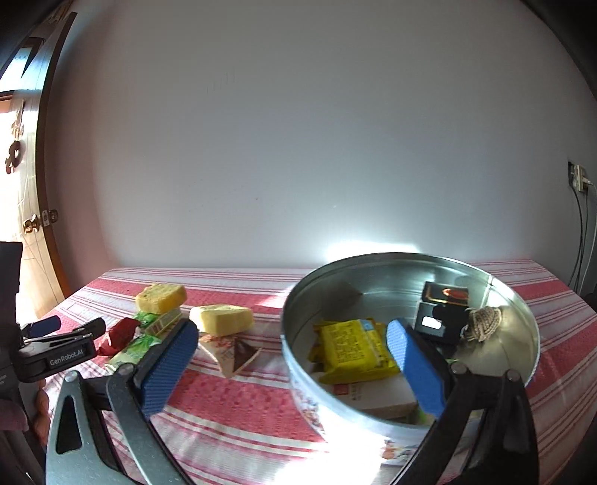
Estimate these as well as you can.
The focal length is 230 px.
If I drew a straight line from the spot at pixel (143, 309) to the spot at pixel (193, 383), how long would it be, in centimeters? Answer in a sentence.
The distance of the spot at pixel (143, 309) from the spot at pixel (193, 383) is about 13.0 centimeters.
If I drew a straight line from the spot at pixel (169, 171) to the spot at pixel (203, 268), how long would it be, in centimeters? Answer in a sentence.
The distance of the spot at pixel (169, 171) from the spot at pixel (203, 268) is about 22.9 centimeters.
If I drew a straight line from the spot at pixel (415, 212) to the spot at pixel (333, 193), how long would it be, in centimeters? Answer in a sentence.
The distance of the spot at pixel (415, 212) from the spot at pixel (333, 193) is about 15.8 centimeters.
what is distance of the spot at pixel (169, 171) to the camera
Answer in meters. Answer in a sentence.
Measured from the camera, the spot at pixel (169, 171) is 0.416 meters away.
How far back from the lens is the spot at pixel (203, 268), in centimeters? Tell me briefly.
The spot at pixel (203, 268) sits 48.5 centimeters from the camera.
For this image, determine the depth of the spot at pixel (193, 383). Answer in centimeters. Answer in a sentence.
The spot at pixel (193, 383) appears at a camera distance of 18.5 centimeters.
